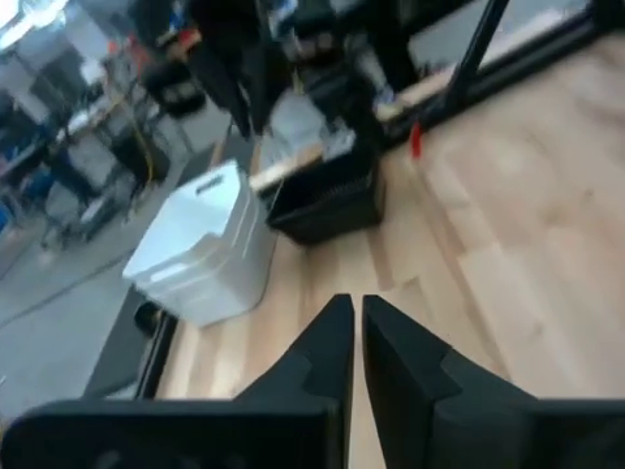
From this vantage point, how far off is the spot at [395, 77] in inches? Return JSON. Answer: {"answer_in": 39.2}
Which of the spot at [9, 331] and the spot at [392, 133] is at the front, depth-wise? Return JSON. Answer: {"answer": "spot at [392, 133]"}
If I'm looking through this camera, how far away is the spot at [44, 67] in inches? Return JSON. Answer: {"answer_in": 164.3}
